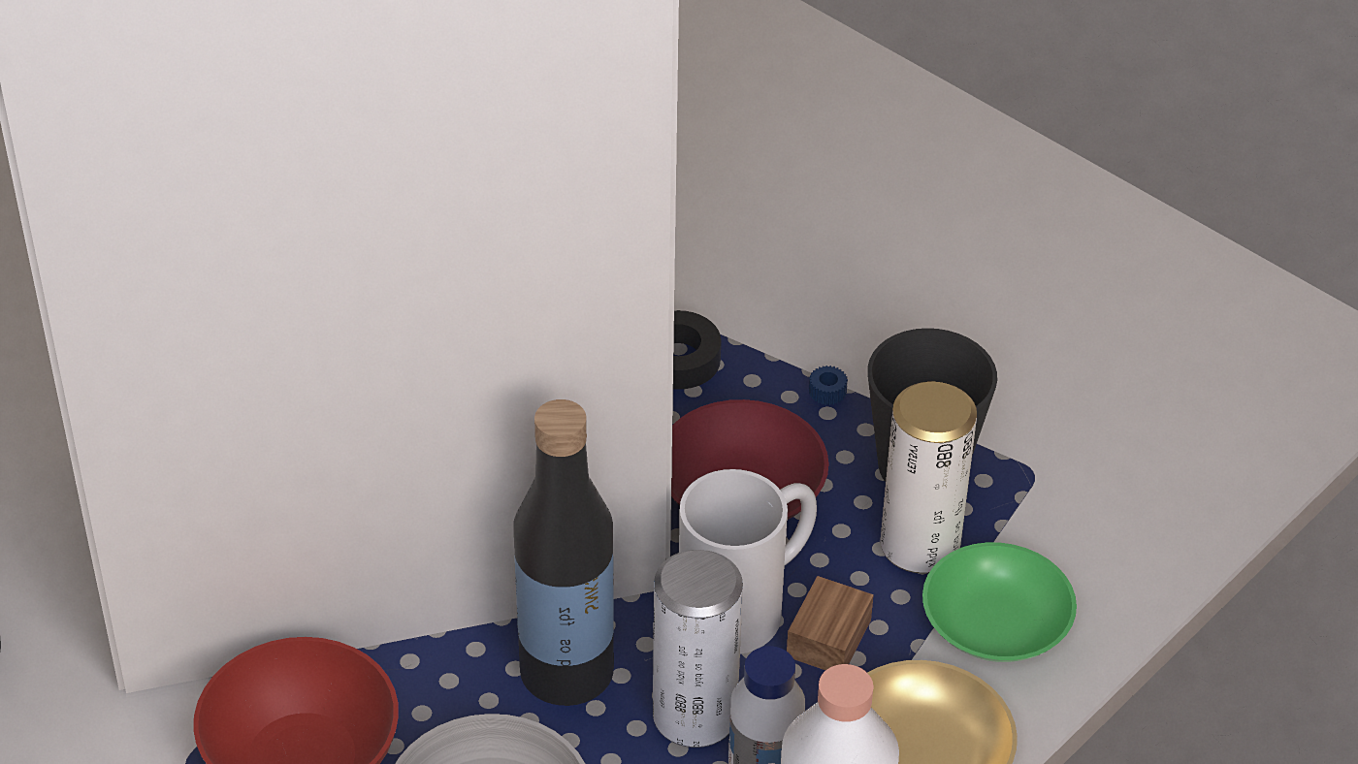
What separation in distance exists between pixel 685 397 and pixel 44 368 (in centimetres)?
45.2

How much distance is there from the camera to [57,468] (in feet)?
6.246

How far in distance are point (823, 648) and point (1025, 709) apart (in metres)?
0.134

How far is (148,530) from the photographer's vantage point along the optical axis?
1670mm

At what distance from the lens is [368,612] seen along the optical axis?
5.818 feet

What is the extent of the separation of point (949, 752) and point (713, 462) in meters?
0.283

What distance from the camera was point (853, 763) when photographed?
5.085 feet

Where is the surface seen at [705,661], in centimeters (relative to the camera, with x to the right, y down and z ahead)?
(1.6, 16.8, 167.9)

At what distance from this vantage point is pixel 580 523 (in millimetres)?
1659

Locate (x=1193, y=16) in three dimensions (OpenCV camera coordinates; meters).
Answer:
(0.682, -0.484, 3.711)

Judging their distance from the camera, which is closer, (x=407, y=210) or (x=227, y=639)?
(x=407, y=210)

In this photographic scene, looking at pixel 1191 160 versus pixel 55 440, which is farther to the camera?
pixel 1191 160

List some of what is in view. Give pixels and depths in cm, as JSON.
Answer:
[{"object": "can", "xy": [927, 474], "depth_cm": 177.3}, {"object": "bottle", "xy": [564, 566], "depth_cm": 167.0}]

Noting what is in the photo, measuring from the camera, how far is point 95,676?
5.836 ft

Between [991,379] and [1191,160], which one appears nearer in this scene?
[991,379]

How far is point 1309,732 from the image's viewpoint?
9.449 ft

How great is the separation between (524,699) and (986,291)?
1.631 feet

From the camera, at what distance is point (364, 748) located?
1728 mm
